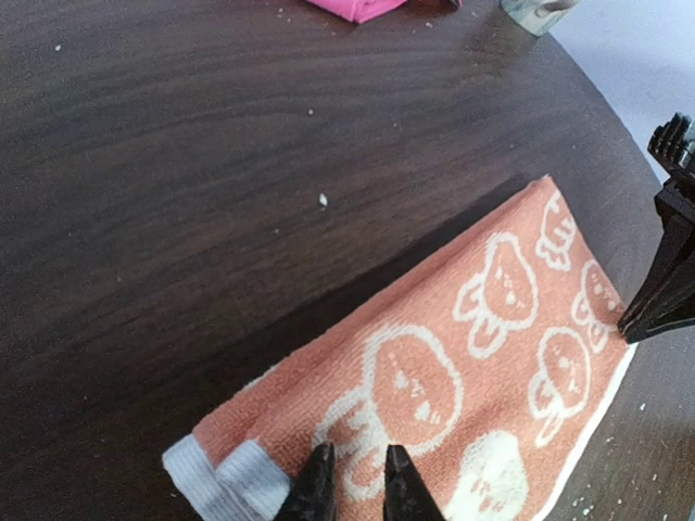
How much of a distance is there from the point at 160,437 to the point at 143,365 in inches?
1.00

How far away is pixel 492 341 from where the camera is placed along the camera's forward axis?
0.150 metres

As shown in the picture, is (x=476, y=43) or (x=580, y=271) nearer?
(x=580, y=271)

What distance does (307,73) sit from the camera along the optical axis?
0.605ft

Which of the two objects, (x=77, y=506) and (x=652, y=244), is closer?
(x=77, y=506)

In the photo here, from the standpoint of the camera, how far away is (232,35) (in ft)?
0.576

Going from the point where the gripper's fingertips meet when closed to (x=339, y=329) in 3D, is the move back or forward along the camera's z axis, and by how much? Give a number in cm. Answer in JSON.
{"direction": "forward", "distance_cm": 3.6}

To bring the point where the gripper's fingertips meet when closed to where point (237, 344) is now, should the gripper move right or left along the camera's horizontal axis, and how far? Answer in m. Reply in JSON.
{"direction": "left", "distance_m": 0.044}

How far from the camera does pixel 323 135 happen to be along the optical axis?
0.563 feet

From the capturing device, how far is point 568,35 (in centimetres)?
45.4

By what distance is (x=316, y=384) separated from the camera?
0.359ft

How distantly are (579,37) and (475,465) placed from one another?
649 millimetres

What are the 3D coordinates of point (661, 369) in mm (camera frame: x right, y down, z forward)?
(266, 85, 234)

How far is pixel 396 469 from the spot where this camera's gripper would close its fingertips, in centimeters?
2.0

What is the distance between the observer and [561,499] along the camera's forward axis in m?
0.152

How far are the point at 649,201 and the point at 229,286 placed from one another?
46.7 cm

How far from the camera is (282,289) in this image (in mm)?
137

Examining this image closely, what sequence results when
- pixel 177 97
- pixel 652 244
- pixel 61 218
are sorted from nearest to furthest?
pixel 61 218, pixel 177 97, pixel 652 244

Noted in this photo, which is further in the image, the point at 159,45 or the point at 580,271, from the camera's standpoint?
the point at 580,271

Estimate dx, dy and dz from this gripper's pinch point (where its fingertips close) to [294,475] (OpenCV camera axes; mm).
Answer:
(-19, 7, 2)

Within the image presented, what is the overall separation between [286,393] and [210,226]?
0.071m

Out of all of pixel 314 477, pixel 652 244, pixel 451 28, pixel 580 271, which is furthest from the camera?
pixel 652 244

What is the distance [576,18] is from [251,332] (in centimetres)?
66.7

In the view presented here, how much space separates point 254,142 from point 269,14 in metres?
0.117

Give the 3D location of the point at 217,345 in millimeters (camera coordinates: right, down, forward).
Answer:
(-49, 26, 121)

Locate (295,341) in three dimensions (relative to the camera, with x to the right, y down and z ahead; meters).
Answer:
(-0.023, 0.026, 0.132)

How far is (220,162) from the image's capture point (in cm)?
14.5
